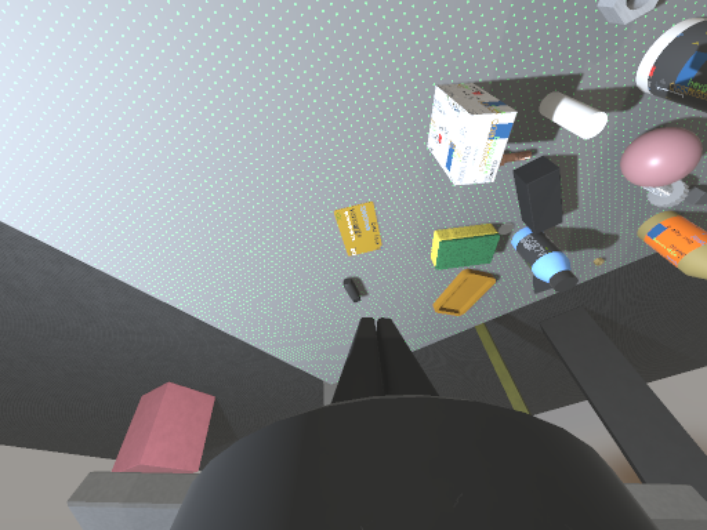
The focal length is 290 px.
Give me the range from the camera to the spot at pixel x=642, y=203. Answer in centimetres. 43.6cm.
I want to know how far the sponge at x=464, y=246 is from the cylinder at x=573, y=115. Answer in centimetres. 18.7cm.
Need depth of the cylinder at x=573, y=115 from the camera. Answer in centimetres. 28.0cm.
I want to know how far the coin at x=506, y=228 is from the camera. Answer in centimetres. 43.9cm.
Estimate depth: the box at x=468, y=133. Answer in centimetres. 24.0cm.
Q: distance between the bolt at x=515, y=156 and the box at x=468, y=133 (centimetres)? 14.8cm.
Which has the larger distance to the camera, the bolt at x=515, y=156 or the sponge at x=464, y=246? The sponge.
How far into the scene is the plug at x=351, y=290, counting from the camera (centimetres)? 47.6cm.
